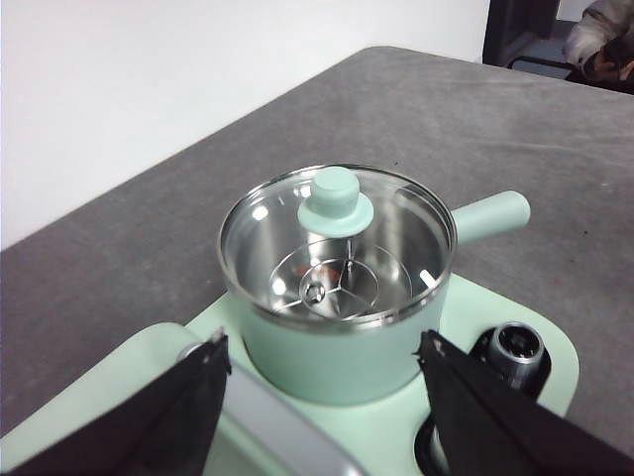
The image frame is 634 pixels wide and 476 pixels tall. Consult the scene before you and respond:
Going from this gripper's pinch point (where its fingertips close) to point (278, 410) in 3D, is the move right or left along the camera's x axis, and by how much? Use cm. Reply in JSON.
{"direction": "left", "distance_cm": 2.4}

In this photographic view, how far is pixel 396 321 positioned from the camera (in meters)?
0.255

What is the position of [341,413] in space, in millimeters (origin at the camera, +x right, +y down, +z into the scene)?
(11, 117, 302)

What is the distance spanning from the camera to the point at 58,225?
56.4cm

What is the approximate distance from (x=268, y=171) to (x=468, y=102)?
0.355 meters

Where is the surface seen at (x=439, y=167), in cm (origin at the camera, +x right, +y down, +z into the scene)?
(15.5, -9.6, 60.7)

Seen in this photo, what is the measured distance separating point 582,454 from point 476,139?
2.087ft

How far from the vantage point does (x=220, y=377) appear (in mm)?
113

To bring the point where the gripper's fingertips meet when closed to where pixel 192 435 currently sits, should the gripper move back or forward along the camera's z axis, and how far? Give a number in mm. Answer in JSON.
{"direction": "back", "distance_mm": 26}

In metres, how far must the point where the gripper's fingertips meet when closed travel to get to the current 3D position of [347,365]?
0.157

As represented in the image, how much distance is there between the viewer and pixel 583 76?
4.690 ft

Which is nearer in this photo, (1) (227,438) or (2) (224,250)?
(1) (227,438)

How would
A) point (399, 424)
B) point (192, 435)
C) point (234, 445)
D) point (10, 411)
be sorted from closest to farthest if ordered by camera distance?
point (192, 435) → point (234, 445) → point (399, 424) → point (10, 411)

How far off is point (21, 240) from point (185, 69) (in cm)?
31.1

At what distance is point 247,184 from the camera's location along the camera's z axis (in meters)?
0.605

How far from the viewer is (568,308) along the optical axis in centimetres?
42.2

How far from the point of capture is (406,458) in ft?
0.901

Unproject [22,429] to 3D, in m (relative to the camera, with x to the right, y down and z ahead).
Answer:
(-0.185, 0.117, 0.274)

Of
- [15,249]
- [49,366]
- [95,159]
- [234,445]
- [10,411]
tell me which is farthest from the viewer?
[95,159]

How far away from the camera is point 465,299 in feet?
1.192

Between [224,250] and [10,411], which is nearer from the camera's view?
[224,250]

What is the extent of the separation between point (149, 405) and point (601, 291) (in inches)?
18.11

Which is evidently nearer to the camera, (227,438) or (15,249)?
(227,438)

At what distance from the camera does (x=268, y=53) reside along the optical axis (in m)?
0.753

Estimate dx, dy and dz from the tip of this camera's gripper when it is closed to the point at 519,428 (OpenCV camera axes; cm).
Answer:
(3.1, 0.2, -4.8)

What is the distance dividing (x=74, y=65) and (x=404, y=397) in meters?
0.512
